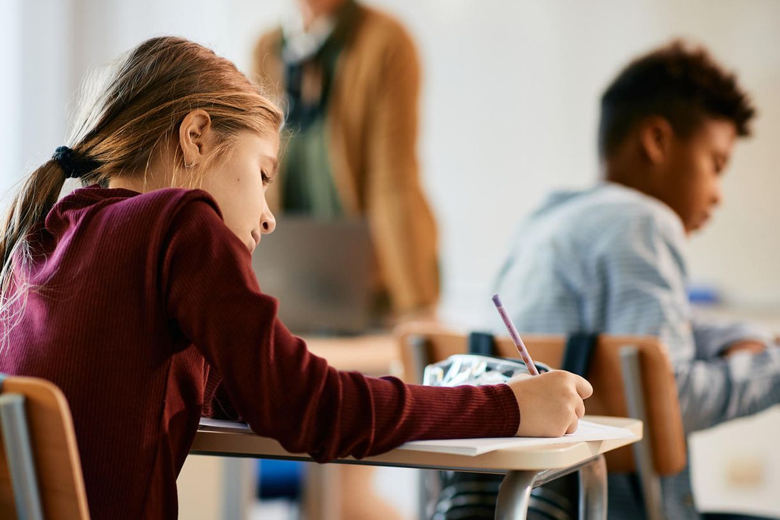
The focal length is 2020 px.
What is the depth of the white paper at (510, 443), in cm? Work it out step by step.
Edges: (399, 449), (623, 427)
Actual size ≈ 21.7 cm
Size in the image = √((623 − 399)² + (449 − 427)²) = 225 px
Depth = focal length × actual size ÷ size in the image = 2020 × 21.7 ÷ 225 = 194.8 cm
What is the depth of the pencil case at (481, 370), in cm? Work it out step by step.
Edges: (424, 370), (527, 370)
Actual size ≈ 11.0 cm
Size in the image = 527 − 424 = 103 px
Depth = focal length × actual size ÷ size in the image = 2020 × 11.0 ÷ 103 = 215.7 cm
